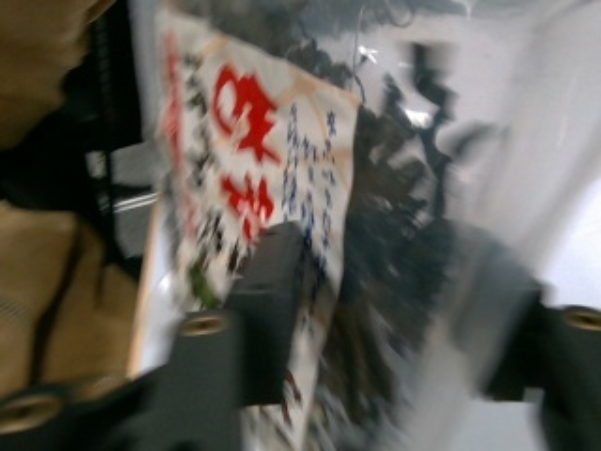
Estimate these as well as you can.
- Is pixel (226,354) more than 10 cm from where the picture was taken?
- nope
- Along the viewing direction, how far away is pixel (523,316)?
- 6.9 cm
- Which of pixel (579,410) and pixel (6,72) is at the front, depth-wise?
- pixel (579,410)
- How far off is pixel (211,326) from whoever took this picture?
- 7.1 cm
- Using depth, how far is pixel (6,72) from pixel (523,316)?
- 42.6 cm
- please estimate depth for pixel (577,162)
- 26.9 cm
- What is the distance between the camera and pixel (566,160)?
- 26.5 cm
